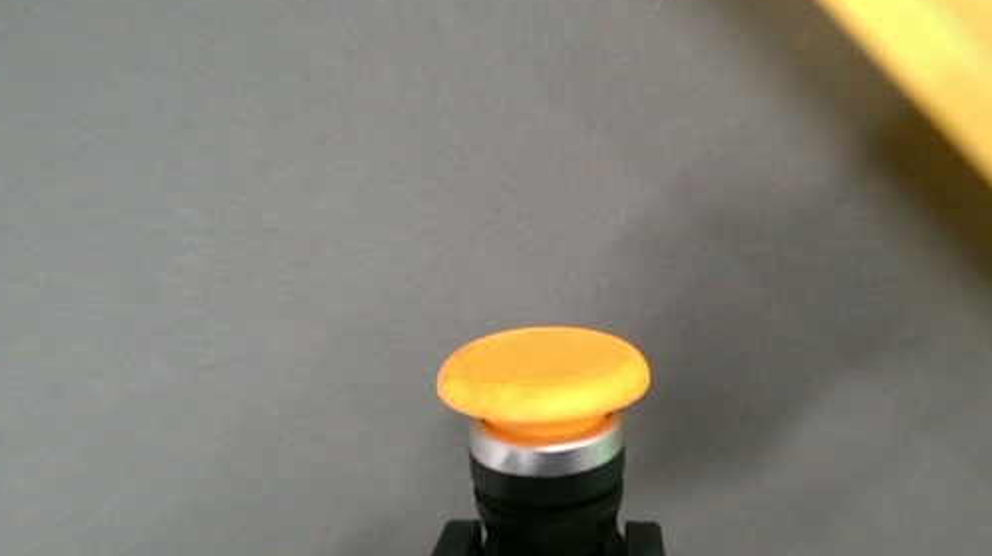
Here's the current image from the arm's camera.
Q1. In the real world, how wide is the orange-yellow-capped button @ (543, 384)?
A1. 4 cm

